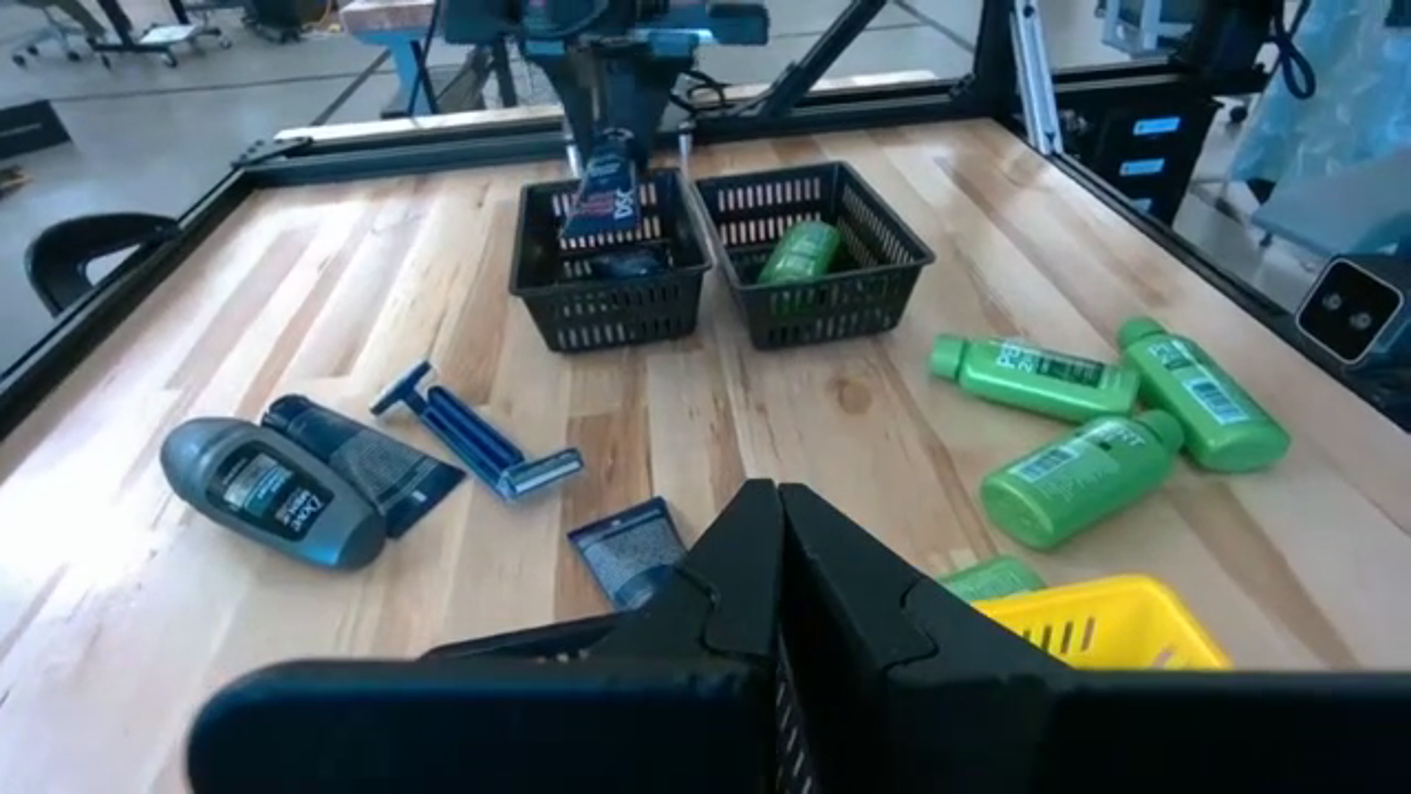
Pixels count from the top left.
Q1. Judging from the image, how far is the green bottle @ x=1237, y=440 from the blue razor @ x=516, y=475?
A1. They're about 0.322 metres apart.

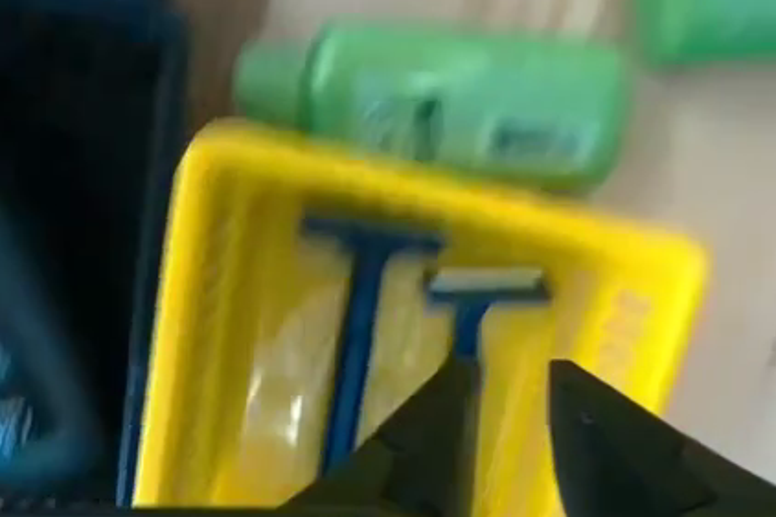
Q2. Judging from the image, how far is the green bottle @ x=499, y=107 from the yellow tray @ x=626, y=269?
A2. They're about 0.052 metres apart.

